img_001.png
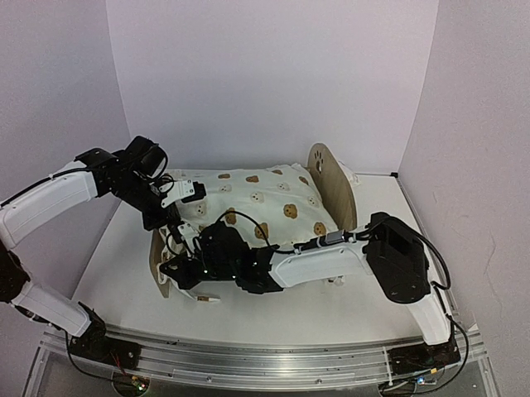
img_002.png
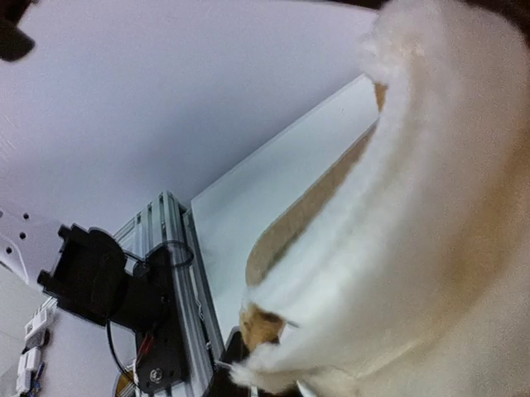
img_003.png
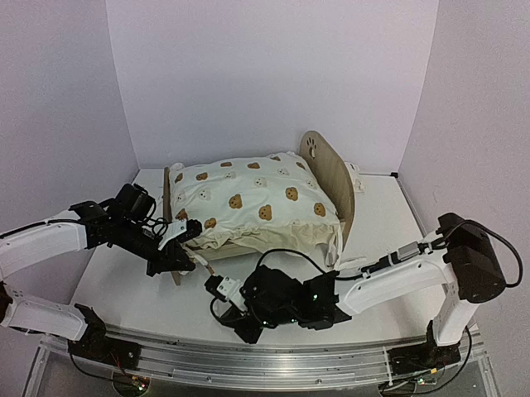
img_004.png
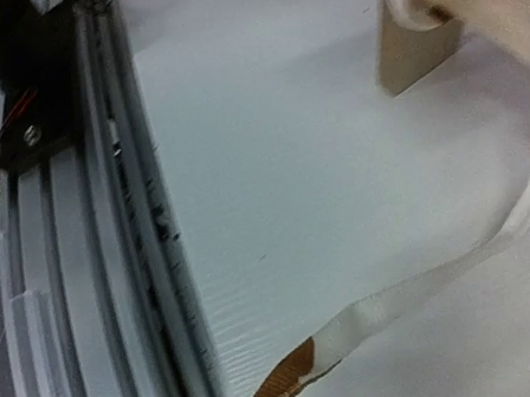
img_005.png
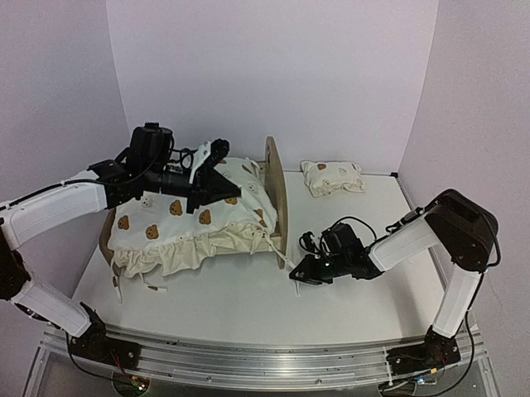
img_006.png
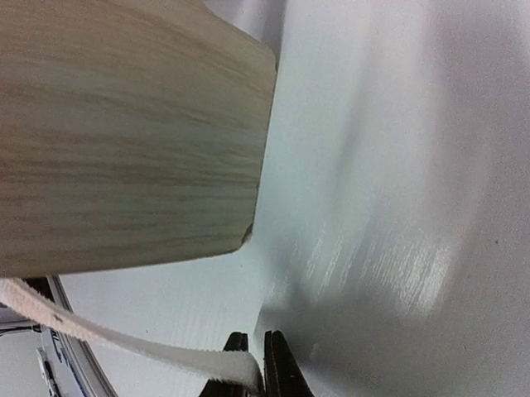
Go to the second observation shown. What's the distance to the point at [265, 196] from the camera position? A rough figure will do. 355 mm
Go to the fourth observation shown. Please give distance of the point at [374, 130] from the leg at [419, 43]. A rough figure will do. 60 mm
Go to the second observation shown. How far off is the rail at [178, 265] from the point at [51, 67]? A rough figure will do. 315 mm
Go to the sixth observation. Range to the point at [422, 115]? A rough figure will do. 67 mm
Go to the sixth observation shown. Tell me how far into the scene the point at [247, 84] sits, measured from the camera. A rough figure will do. 89 mm
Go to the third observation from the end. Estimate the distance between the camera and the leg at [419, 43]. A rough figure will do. 215 mm
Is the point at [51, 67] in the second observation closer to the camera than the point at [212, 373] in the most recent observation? no
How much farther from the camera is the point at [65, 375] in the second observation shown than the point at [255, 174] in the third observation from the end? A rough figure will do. 113 mm
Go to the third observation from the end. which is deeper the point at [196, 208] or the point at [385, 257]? the point at [196, 208]
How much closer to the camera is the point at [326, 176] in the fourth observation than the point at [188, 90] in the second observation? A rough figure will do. 139 mm
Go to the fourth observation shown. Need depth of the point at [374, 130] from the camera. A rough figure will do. 233 mm
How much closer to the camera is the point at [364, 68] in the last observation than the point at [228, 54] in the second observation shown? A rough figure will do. 271 mm
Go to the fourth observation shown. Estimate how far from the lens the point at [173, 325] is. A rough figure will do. 198 mm
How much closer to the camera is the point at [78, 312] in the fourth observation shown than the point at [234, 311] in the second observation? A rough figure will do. 78 mm
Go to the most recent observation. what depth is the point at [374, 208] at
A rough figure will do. 77 mm
